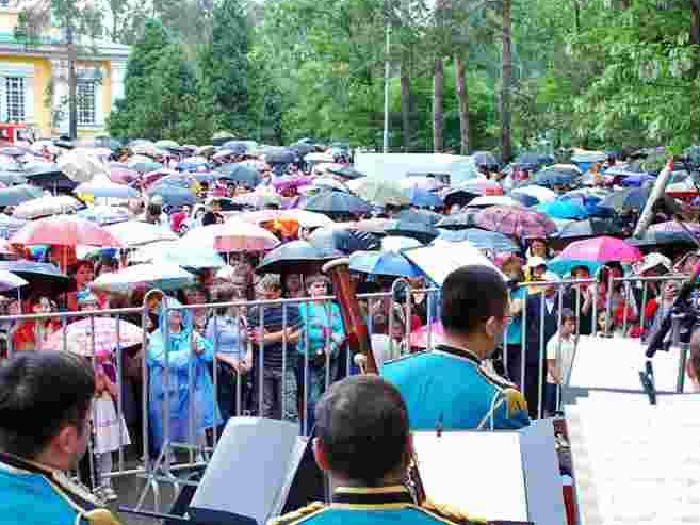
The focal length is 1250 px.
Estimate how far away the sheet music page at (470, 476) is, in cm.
397.3
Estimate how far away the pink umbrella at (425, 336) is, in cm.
873.4
